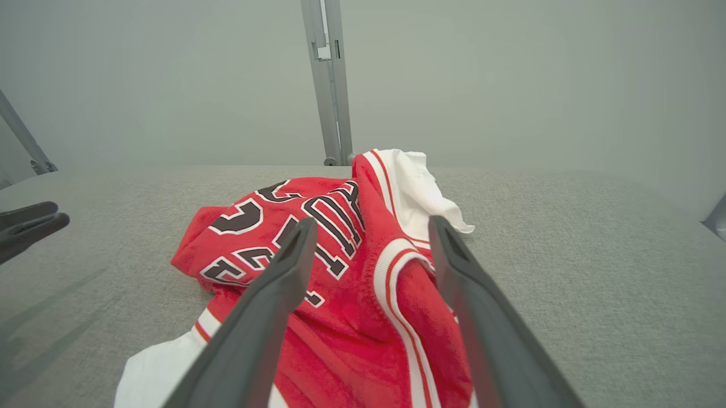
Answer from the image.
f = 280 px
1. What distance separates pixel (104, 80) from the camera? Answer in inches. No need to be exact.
26
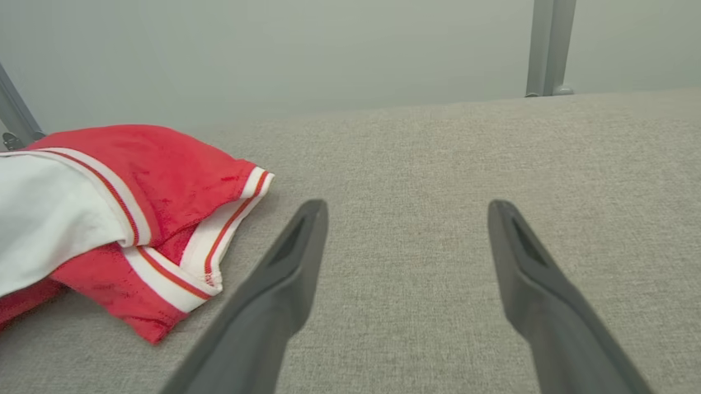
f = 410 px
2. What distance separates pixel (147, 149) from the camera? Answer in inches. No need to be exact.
10
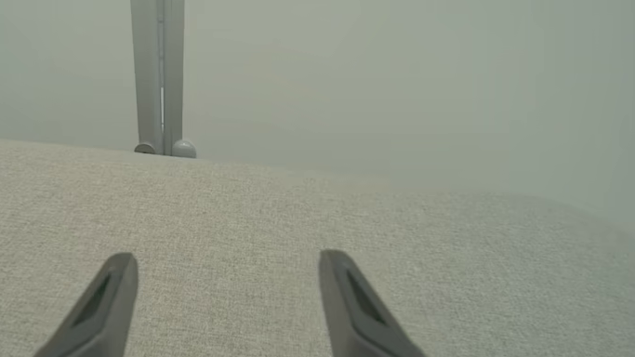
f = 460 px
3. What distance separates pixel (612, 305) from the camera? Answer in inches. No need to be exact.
13
